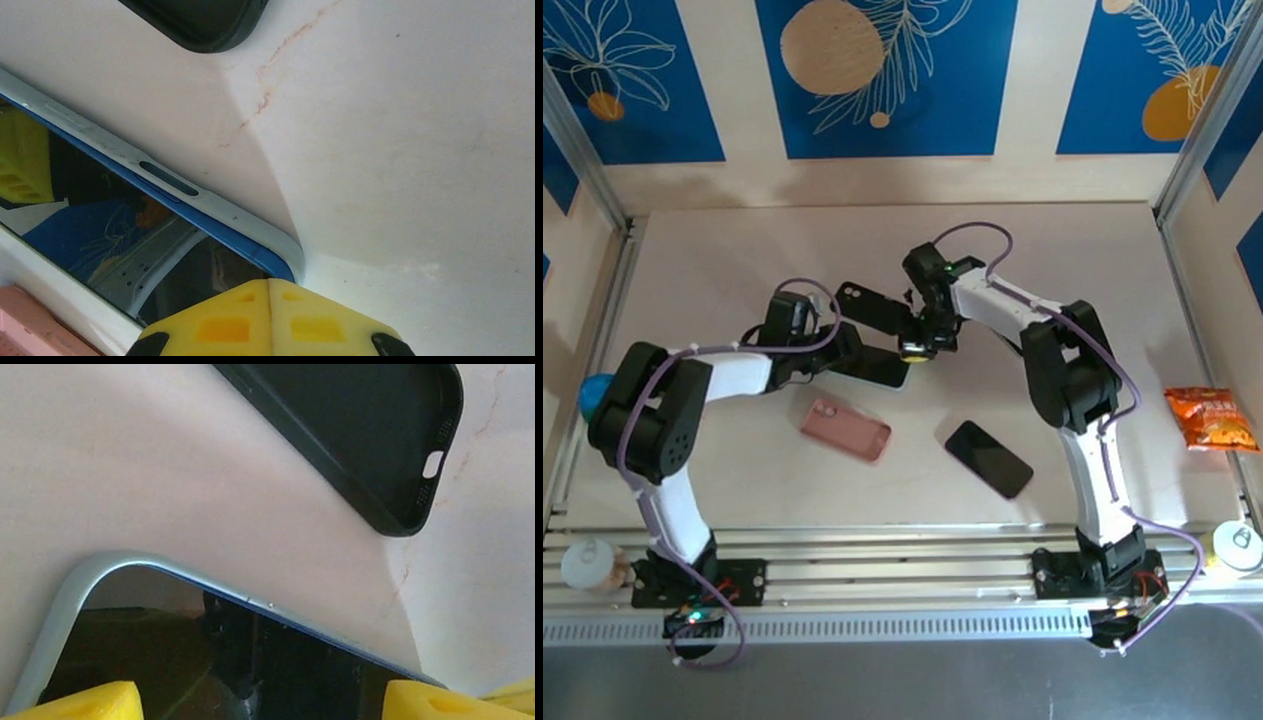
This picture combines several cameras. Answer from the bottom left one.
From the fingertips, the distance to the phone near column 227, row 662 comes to 0.03 m.
